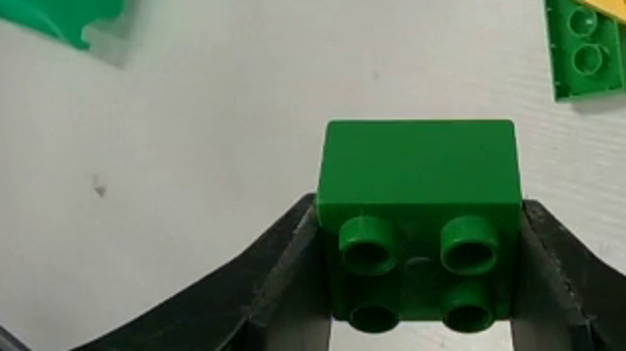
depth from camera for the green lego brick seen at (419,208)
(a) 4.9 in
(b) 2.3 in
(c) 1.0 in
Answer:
a
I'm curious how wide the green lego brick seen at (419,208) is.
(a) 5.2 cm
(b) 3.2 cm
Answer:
b
